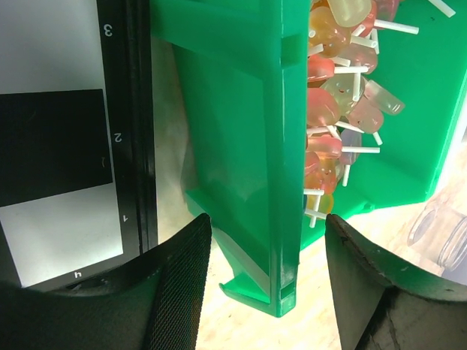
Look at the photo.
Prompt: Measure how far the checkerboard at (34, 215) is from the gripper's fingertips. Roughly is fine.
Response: 0.09 m

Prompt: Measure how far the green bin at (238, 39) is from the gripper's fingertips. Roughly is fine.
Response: 0.09 m

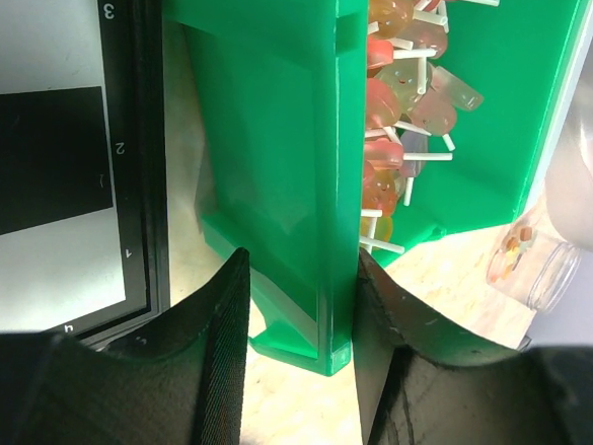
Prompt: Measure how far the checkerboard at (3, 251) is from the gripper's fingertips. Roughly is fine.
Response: 0.09 m

